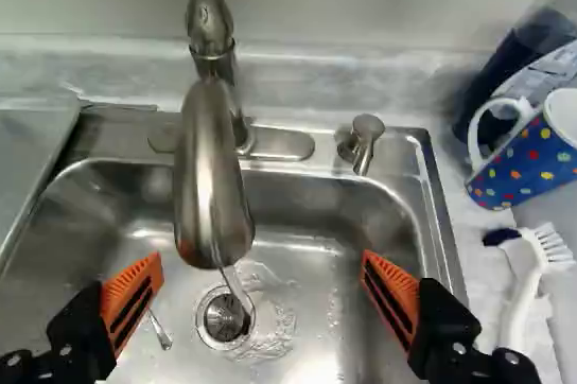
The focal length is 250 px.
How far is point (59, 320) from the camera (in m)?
0.107
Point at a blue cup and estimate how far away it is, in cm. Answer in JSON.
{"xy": [531, 162], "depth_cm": 26.0}
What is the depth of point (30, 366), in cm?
10.1
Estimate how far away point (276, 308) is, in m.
0.497
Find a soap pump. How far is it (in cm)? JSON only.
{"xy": [364, 141], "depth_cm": 35.1}
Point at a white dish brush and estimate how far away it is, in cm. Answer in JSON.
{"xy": [526, 279], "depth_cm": 28.7}
